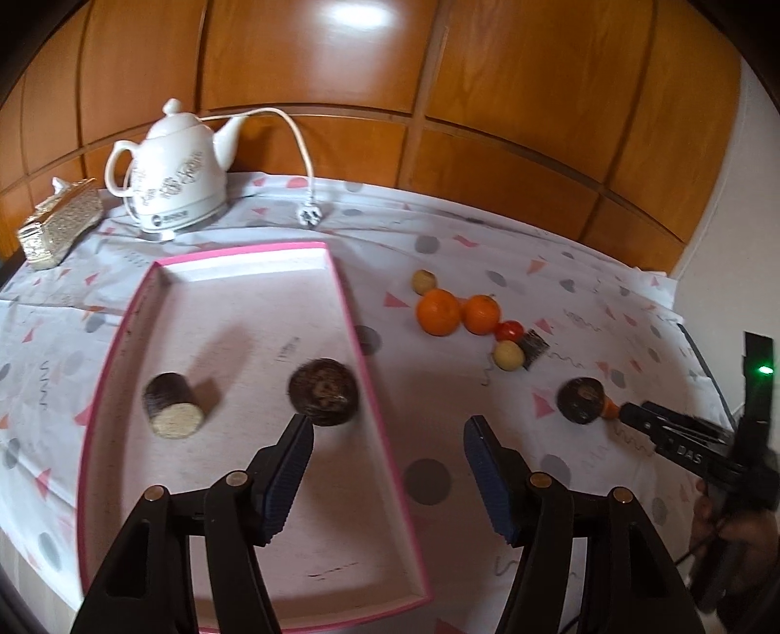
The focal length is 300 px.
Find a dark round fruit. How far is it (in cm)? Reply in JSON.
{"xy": [323, 388], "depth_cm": 17.4}
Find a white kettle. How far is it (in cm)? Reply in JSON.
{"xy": [183, 161], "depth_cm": 26.0}
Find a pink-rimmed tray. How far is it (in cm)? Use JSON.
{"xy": [234, 320], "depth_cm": 22.9}
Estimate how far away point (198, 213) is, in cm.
32.5
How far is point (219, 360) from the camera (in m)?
0.199
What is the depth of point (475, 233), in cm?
43.7
